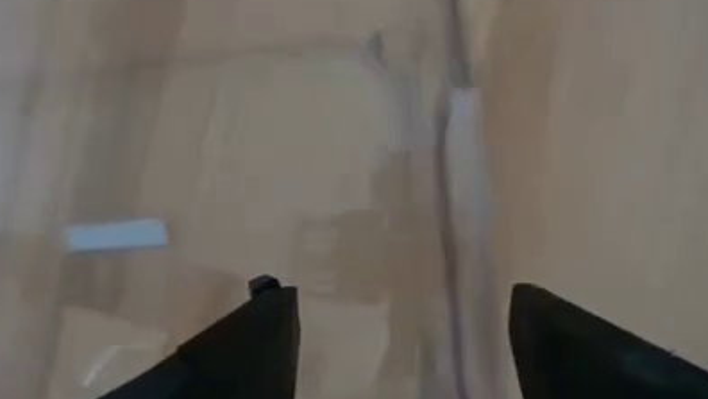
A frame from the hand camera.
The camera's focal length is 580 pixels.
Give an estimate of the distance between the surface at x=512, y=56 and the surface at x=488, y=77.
0.01 m.
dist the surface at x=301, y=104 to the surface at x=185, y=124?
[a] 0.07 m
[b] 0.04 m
b
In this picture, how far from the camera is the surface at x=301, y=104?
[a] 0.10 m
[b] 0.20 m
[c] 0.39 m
b
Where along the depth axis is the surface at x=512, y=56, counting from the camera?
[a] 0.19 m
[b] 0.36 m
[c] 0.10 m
a
